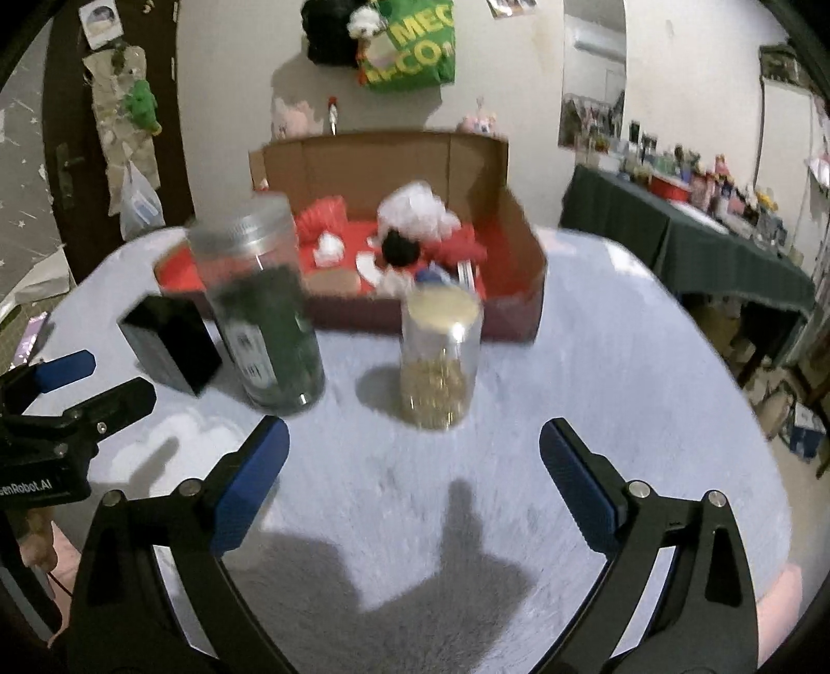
Prompt: Quick check: the smaller jar located at (x=442, y=317) wider than 2 cm?
Response: Yes.

Prompt: Compare the depth of the smaller jar located at (x=442, y=317) and the red plush located at (x=327, y=214); which is closer to the camera? Answer in a sentence.
Response: Pretty sure it's the smaller jar.

Prompt: Distance of the cardboard box located at (x=361, y=167) from the lens? Tell me briefly.
Response: 40.6 cm.

Prompt: how far away is the smaller jar located at (x=442, y=317) from the cardboard box located at (x=361, y=167)
Tell me briefly.
Response: Roughly 35.2 cm in a straight line.

